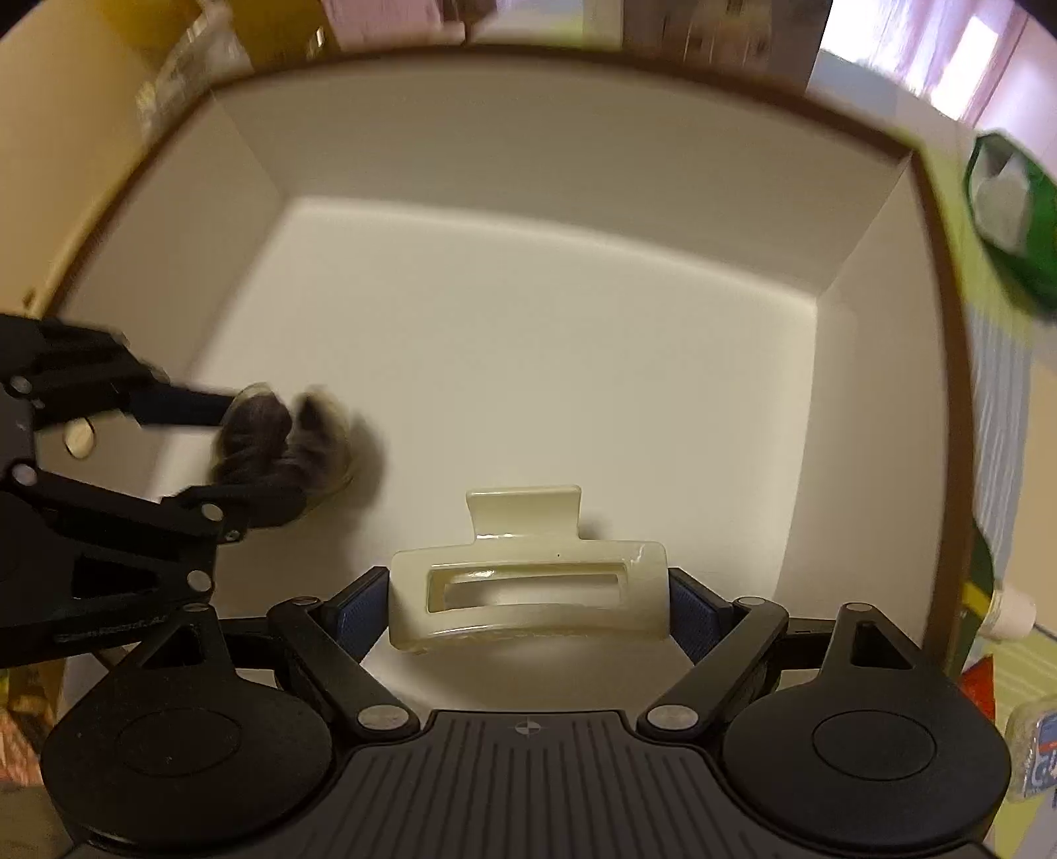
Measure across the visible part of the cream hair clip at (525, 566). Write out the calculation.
True size ≈ 7.6 cm
Edge pixels: (392, 574), (666, 559)
Size in pixels = sqrt((666 - 392)^2 + (574 - 559)^2) = 274 px
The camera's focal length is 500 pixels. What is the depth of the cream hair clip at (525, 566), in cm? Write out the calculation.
Distance from the camera = focal length * true size / size in pixels = 500 * 7.6 / 274 = 13.9 cm
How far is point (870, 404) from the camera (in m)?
0.143
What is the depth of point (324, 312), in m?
0.244
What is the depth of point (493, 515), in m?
0.138
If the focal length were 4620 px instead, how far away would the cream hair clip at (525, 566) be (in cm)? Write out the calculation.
Distance from the camera = focal length * true size / size in pixels = 4620 * 7.6 / 274 = 128.1 cm
